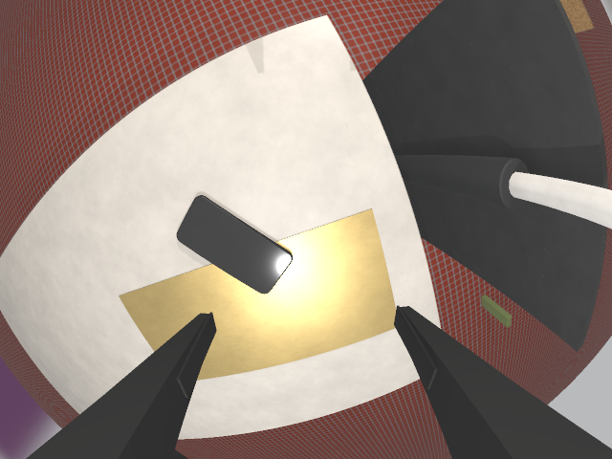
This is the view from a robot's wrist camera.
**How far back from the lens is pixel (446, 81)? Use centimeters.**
44.4 cm.

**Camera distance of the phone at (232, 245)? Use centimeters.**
34.4 cm.

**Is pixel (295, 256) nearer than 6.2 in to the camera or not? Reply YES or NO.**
NO.

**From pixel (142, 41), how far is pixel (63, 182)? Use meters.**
1.034 m.

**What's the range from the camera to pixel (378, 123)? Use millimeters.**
321 mm.

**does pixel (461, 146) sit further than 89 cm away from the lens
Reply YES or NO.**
NO.

